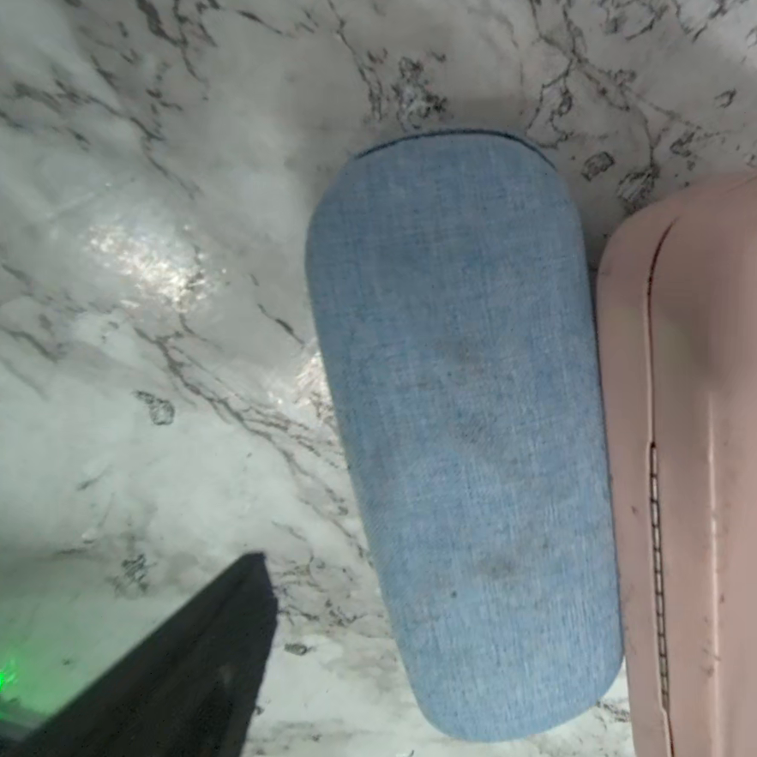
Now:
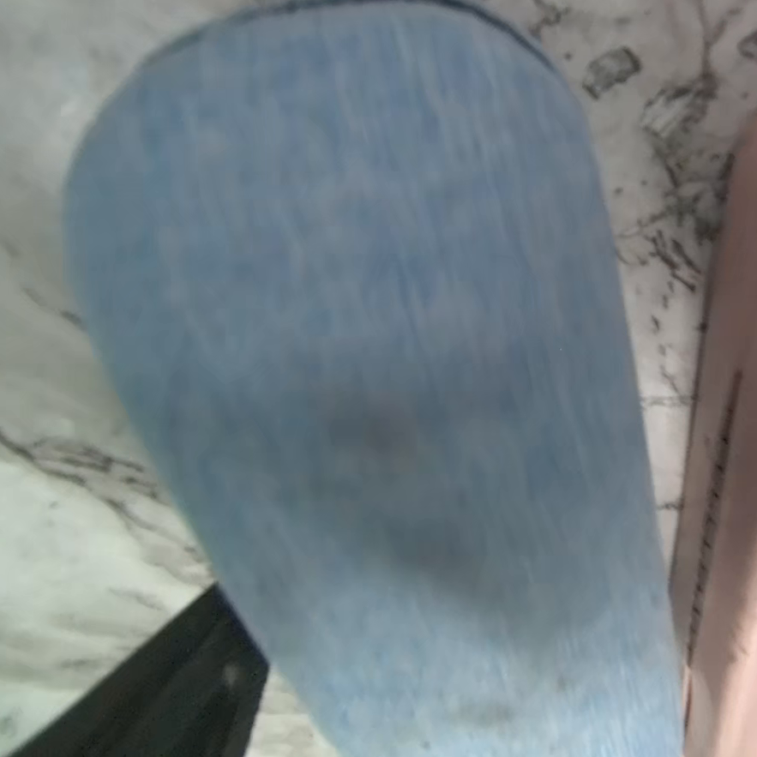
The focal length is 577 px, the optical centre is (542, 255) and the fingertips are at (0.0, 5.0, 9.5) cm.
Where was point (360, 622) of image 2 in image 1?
[429, 483]
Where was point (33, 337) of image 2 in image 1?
[258, 336]
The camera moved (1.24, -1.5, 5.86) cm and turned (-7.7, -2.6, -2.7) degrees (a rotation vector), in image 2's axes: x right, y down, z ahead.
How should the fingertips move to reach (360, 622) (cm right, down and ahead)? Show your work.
Same point in image 1: (429, 483)
Lens distortion: small
With the camera's turn undone = (429, 483) rotated by (7.7, 2.6, 2.7) degrees = (452, 391)
Parallax in y = 391 - 622 = -231 px
Pixels from centre = 391 - 255 = 136 px
Depth = (focal length * move down - pixels from centre * move ahead) / parallax = (577 * (-1.5) - 136 * 5.86) / (-231) = (-865.5 - 796.96) / (-231) = -1662.46 / (-231) = 7.2 cm
Right of the camera: about -2.3 cm
Down from the camera: about 4.3 cm
Offset = (right, down, depth) - fingertips = (-2.3, 4.3, 7.2) - (0.0, 5.0, 9.5) = (-2.3, -0.7, -2.3) cm
Between the fingers? maybe
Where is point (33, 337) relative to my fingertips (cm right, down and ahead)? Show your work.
Same point in image 1: (258, 336)
Lens distortion: small
With the camera's turn undone = (258, 336) rotated by (7.7, 2.6, 2.7) degrees = (290, 245)
Parallax in x = 290 - 33 = 257 px
Pixels from centre = 290 - 542 = -252 px
Depth = (focal length * move right - pixels from centre * move ahead) / parallax = (577 * 1.24 - (-252) * 5.86) / 257 = (715.48 - (-1476.72)) / 257 = 2192.2 / 257 = 8.5 cm
Right of the camera = (x - centre x) * depth / focal length = (33 - 542) * 8.5 / 577 = -7.5 cm
Down from the camera = (y - centre y) * depth / focal length = (337 - 255) * 8.5 / 577 = 1.2 cm
Offset = (right, down, depth) - fingertips = (-7.5, 1.2, 8.5) - (0.0, 5.0, 9.5) = (-7.5, -3.8, -1.0) cm
Between the fingers? no
